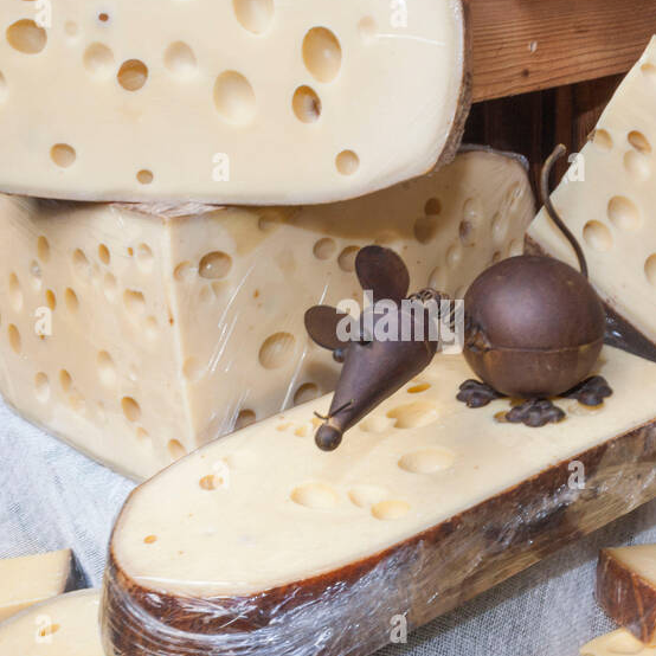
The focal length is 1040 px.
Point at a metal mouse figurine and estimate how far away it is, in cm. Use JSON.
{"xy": [499, 334], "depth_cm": 59.8}
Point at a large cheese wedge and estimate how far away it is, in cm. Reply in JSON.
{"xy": [159, 31], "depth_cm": 63.4}
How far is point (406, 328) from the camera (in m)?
0.57
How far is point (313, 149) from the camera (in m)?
0.62
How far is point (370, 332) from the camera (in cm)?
56.2
